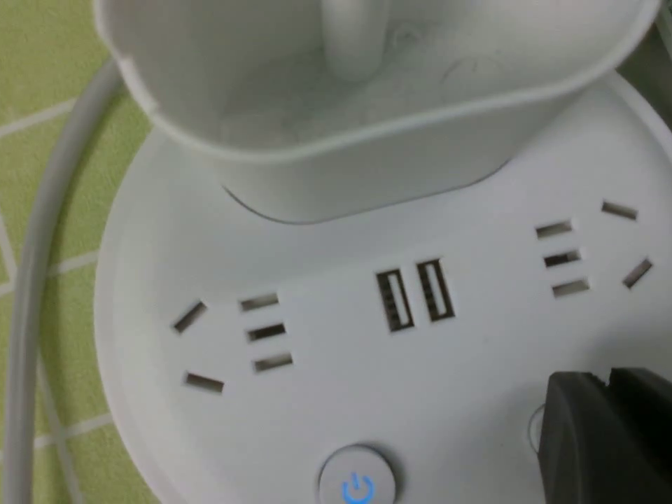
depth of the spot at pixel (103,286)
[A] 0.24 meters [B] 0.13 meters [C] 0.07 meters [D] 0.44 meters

B

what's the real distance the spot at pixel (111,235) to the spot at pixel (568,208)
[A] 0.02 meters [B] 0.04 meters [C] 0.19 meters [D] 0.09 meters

D

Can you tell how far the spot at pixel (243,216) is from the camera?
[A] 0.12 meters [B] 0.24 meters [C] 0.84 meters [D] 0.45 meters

A

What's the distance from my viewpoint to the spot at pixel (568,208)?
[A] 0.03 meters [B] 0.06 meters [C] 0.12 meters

C

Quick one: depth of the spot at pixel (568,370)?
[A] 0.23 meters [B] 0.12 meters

B

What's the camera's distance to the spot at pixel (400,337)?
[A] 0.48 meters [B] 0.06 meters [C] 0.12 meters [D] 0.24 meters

C

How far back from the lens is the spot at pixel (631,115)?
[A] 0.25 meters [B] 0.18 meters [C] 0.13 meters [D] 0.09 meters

C

